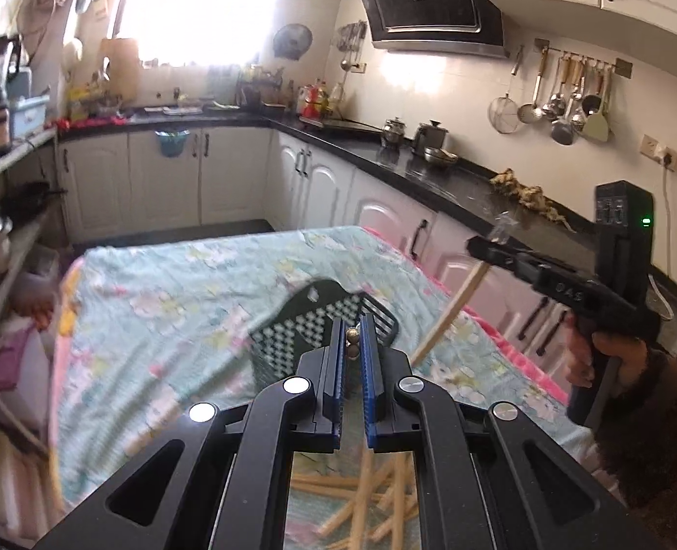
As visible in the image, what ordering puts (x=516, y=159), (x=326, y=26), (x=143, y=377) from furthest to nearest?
1. (x=326, y=26)
2. (x=516, y=159)
3. (x=143, y=377)

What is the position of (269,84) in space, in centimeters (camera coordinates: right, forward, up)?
(-49.4, 176.6, 132.4)

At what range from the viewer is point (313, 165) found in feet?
4.166

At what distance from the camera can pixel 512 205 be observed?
842mm

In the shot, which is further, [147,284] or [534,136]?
[534,136]

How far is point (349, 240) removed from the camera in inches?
31.24

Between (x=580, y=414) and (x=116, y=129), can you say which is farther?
(x=116, y=129)

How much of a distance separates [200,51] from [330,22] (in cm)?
100.9

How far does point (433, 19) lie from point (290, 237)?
1242 mm

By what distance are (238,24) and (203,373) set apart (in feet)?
7.435

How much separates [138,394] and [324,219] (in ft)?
3.458

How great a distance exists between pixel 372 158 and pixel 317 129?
1.452 ft

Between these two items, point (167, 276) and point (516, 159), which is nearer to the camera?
point (167, 276)

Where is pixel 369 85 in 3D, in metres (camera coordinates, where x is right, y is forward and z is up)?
(0.189, 1.622, 1.187)

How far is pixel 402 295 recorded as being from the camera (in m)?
0.626

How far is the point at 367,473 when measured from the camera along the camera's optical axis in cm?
30.2

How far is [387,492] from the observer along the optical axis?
0.926 ft

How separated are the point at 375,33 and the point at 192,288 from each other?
1706 mm

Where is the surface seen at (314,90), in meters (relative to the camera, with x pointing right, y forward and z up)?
(-0.167, 1.693, 1.196)

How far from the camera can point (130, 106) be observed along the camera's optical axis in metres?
1.375

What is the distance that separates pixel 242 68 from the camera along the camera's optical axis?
165.2cm

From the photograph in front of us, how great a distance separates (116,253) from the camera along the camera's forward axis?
0.528 meters

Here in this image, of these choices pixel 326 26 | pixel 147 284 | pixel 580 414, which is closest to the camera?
pixel 580 414
